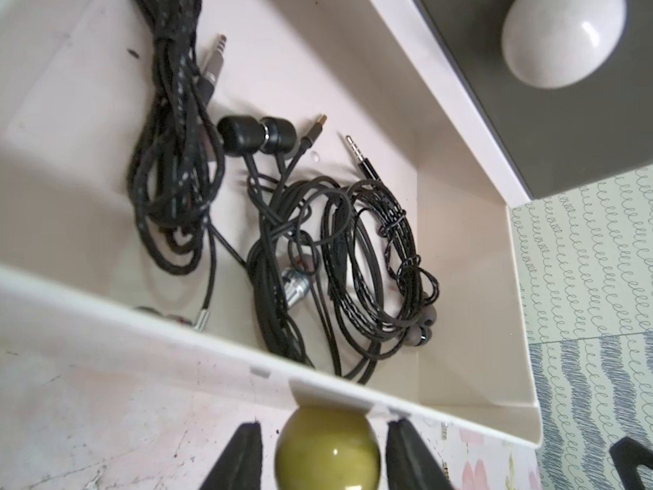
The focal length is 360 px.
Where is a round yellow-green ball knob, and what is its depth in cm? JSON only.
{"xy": [326, 454], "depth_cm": 8.7}
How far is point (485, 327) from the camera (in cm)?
17.7
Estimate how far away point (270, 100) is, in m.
0.14
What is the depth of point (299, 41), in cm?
16.4
